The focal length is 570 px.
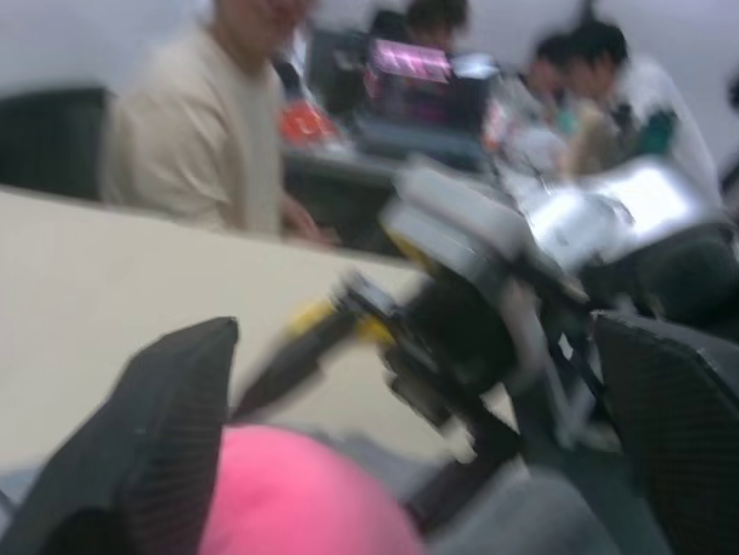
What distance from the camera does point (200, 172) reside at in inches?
33.55

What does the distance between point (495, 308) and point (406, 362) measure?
4.3cm

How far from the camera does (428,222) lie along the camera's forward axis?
19.6 centimetres

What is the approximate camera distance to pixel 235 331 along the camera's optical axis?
0.097m

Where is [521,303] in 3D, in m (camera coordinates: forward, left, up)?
(0.199, -0.053, -0.009)

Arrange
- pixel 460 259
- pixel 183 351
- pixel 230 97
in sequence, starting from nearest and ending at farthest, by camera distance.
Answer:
1. pixel 183 351
2. pixel 460 259
3. pixel 230 97

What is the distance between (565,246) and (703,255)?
7.8 centimetres

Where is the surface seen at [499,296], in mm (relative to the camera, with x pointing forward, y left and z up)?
(193, -44, -7)

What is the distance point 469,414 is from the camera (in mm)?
214

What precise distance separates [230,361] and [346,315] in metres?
0.134

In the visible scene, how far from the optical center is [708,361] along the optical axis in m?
0.073

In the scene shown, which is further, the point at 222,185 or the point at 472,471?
the point at 222,185

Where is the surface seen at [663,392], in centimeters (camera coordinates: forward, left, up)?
(8.1, -4.2, -1.7)

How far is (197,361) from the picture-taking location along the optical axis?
3.02 inches

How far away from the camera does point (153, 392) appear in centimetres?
6.8

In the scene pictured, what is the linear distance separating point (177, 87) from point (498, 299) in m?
0.766

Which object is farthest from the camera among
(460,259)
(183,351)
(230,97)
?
(230,97)

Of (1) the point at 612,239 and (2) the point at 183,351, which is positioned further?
(1) the point at 612,239

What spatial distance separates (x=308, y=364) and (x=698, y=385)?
6.43 inches

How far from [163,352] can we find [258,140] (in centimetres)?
91.0

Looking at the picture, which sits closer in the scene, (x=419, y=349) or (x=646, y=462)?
(x=646, y=462)

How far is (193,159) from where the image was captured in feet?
2.772

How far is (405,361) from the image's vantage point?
0.219m
